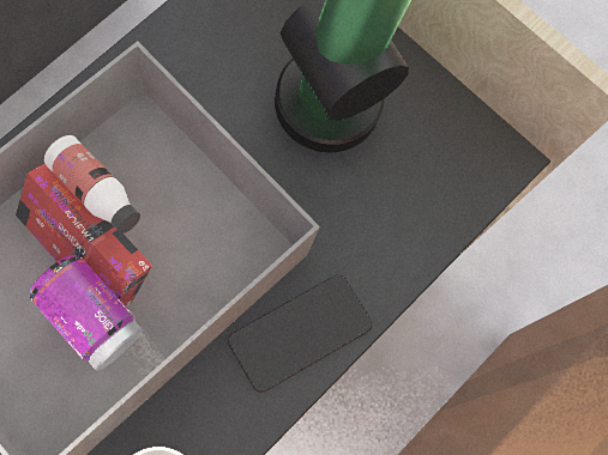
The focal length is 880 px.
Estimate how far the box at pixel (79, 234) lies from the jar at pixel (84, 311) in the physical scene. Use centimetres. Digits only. 9.1
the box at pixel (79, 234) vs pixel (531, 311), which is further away pixel (531, 311)
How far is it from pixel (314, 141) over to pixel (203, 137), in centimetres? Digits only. 13.8
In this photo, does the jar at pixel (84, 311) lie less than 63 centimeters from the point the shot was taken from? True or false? false
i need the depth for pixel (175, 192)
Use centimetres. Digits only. 107.0
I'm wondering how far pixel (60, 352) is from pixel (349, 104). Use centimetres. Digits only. 43.6
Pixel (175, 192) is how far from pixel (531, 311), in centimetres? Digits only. 89.9
